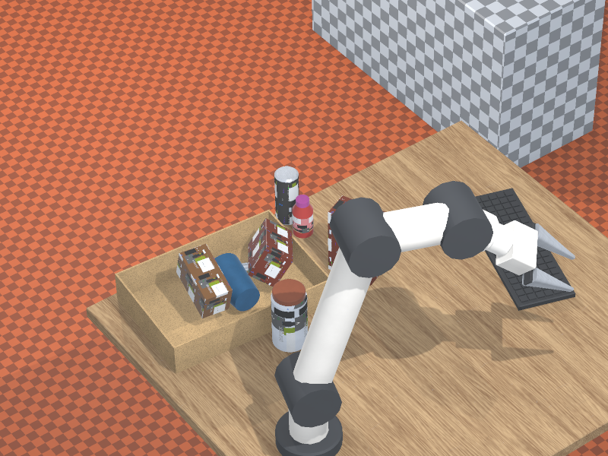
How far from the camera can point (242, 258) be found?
4733mm

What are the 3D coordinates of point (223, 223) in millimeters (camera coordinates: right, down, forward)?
(-215, -11, 5784)

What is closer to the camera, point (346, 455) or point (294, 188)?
point (346, 455)

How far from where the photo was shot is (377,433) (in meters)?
4.355

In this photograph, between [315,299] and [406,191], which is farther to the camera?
[406,191]

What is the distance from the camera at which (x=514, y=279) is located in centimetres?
465.2

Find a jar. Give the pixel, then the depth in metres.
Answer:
(289, 315), 4.443 metres

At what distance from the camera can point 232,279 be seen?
4.575 metres

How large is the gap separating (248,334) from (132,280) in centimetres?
29.1

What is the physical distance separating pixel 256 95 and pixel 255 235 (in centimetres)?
155.4

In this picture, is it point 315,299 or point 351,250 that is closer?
point 351,250

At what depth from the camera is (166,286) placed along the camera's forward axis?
4.670m

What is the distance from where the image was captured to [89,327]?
216.76 inches

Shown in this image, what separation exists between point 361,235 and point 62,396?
5.232 feet

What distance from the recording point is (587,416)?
438.1cm

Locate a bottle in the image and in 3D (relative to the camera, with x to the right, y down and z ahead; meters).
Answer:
(302, 217), at (-0.002, -0.022, 4.740)

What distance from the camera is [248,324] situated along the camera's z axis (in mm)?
4517

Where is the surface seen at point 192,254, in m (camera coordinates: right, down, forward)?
(-0.233, 0.056, 4.544)

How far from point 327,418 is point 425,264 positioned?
1.987 ft
